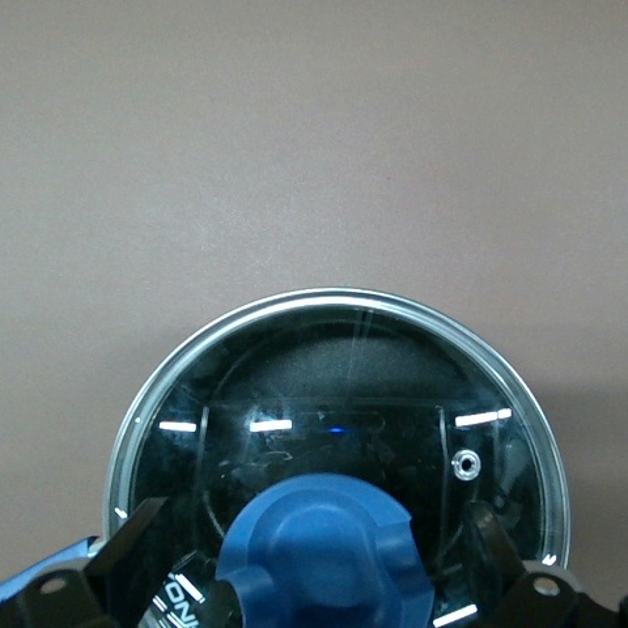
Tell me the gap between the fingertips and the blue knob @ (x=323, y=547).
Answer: 26 millimeters
